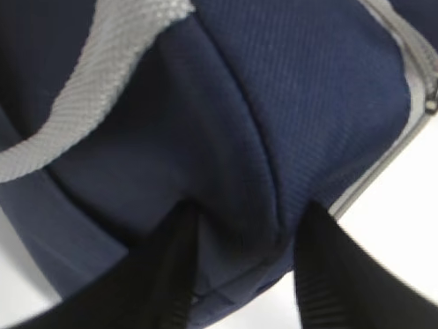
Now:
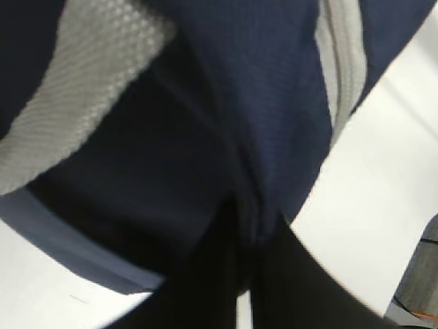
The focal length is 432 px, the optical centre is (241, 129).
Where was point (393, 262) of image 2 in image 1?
hidden
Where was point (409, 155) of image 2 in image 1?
[430, 205]
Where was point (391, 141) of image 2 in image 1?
[411, 192]
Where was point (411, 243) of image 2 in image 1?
out of view
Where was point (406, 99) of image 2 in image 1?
[422, 151]
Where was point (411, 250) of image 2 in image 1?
out of view
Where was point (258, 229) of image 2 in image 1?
on the gripper
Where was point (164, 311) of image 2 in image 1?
on the gripper
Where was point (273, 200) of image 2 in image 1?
moved
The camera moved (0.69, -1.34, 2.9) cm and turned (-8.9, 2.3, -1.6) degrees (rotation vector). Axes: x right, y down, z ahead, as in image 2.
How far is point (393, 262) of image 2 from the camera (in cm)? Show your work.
In image 1: hidden, so can't triangulate
Depth ≈ 39.6 cm
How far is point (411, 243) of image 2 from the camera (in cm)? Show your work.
In image 1: out of view, so can't triangulate
Depth ≈ 40.9 cm
